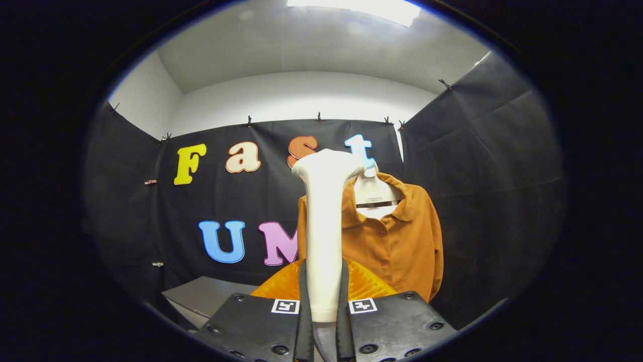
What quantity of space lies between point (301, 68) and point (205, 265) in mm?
2174

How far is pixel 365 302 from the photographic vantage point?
0.199 feet

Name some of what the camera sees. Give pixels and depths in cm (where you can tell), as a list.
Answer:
- orange button-up shirt (397, 241): 38.3 cm
- white garment steamer (324, 226)
- white hanger (372, 193)

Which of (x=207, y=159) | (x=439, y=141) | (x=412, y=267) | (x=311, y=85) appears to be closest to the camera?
(x=412, y=267)

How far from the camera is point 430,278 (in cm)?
33.5

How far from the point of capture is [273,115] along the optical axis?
1.077m

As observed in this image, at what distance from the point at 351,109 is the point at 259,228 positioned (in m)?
1.243

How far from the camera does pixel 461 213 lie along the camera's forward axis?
0.605 meters

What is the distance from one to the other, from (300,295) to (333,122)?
1227 millimetres

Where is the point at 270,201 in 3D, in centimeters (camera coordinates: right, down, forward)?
(-31.1, 9.3, 91.4)

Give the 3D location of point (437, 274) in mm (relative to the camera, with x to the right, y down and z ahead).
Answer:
(380, 332, 373)

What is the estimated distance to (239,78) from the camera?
1199 millimetres

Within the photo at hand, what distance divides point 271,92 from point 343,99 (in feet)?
2.091

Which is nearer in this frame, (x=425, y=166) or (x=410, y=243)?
(x=410, y=243)

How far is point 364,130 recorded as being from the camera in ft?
3.856

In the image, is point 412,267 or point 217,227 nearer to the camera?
point 412,267

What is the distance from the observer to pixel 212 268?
724 millimetres

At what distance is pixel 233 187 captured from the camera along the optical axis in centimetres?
88.1
